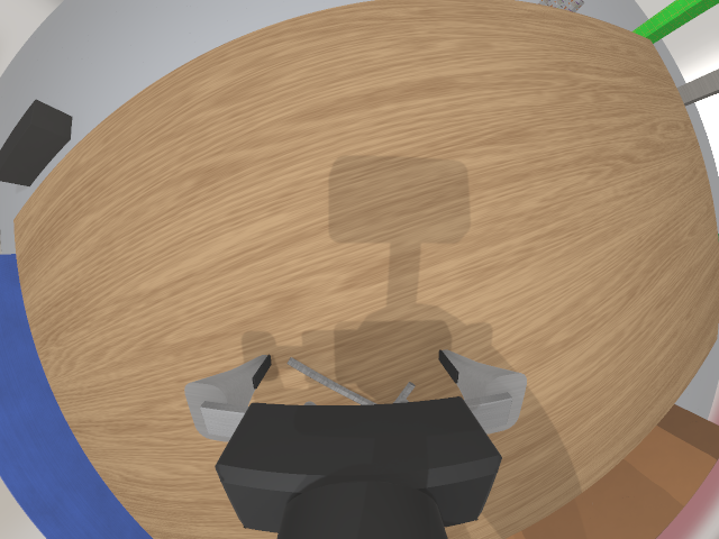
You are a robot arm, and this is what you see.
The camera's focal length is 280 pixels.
Of the hex key @ (340, 387) and pixel (251, 218), the manipulator's fingertips sit nearer to the hex key @ (340, 387).
From the fingertips, the distance to pixel (491, 258) comes to 0.107 m.
Moving straight along its axis, the tool tip reaches the level of pixel (639, 210) after 0.013 m.
In this image, pixel (639, 210) sits on the gripper's right.
